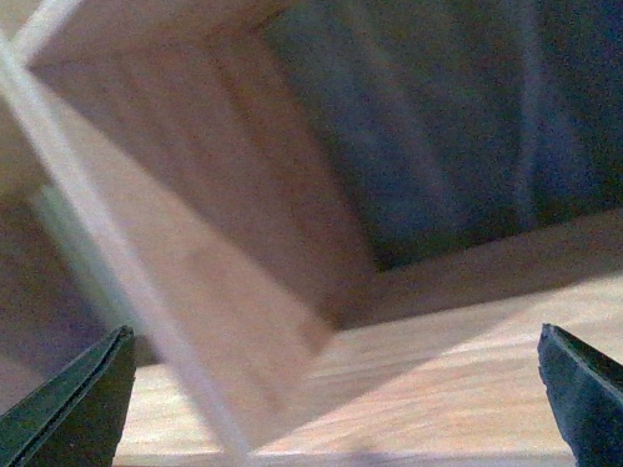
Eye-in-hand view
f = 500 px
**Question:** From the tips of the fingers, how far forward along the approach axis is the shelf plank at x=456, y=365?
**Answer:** About 21.7 centimeters

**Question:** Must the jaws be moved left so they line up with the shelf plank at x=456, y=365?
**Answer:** No

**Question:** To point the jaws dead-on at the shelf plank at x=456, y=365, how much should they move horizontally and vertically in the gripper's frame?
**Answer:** 12.2 centimeters right; 22.3 centimeters down

